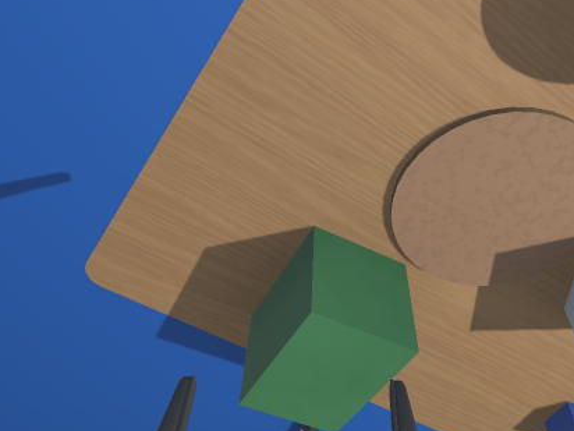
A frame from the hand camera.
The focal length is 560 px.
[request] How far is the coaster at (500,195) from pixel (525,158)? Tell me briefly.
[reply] Around 0.8 inches, point to point.
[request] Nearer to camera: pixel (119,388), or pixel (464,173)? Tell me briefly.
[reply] Pixel (464,173), it seems.
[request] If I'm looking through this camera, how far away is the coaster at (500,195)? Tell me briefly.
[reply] Approximately 9.2 inches.
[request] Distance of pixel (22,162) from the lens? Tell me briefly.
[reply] 9.6 inches.
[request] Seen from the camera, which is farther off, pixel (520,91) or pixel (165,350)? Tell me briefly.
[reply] Pixel (165,350) is the farther one.
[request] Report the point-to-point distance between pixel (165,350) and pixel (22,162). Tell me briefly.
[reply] ~5.1 inches
